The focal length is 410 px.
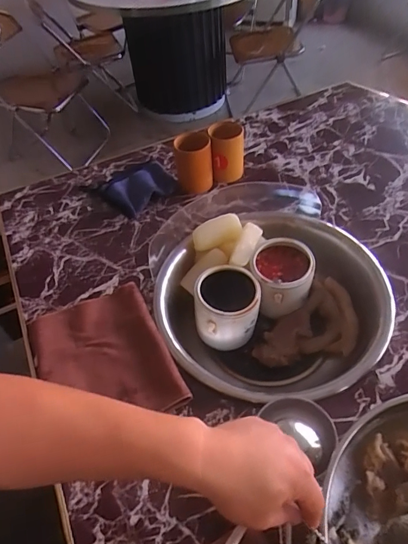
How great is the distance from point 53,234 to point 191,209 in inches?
12.74

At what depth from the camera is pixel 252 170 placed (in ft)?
3.363

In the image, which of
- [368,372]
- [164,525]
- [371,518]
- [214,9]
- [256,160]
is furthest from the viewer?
[214,9]

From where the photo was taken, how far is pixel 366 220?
0.893m

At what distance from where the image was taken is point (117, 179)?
1028mm

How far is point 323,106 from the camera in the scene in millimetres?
1177

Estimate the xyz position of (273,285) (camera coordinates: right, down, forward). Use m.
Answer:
(0.132, 0.025, 0.774)

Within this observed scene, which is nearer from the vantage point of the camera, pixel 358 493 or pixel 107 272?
pixel 358 493

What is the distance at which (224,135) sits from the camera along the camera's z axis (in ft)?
2.979

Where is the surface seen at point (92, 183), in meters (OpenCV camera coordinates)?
(-0.284, -0.227, 1.038)

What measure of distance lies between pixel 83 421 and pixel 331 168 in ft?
2.856

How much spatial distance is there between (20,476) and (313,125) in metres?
1.077

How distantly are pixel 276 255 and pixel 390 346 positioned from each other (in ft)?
0.898

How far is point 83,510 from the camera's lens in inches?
22.34

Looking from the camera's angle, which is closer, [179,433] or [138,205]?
[179,433]

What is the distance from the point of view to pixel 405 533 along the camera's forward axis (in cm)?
43.8

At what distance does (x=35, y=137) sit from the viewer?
2.506m

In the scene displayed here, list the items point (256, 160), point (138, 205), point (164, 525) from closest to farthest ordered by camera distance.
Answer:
point (164, 525) → point (138, 205) → point (256, 160)

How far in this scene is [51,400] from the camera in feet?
1.144

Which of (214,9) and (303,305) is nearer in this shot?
(303,305)

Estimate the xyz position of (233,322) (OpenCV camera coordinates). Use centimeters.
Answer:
(5.9, 10.1, 81.1)

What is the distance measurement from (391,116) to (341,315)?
0.644 metres

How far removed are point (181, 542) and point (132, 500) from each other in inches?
3.44
